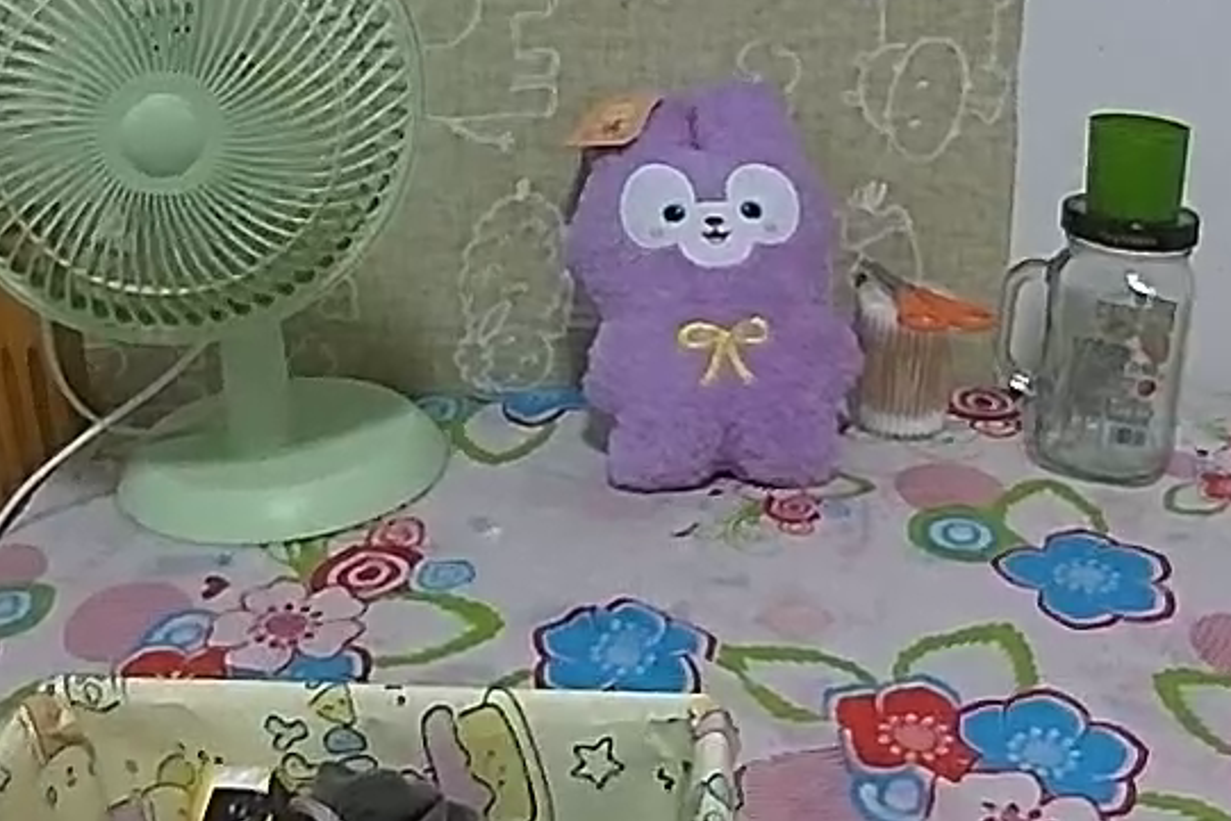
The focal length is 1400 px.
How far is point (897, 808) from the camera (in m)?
0.477
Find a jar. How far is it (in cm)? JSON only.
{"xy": [1122, 308], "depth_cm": 66.6}
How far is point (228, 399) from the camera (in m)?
0.698
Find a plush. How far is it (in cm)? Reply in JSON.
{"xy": [704, 285], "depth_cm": 68.2}
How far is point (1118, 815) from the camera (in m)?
0.467
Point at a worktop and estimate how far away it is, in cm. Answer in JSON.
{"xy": [1070, 558], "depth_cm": 63.4}
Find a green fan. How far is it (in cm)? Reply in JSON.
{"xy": [183, 169], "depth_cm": 53.2}
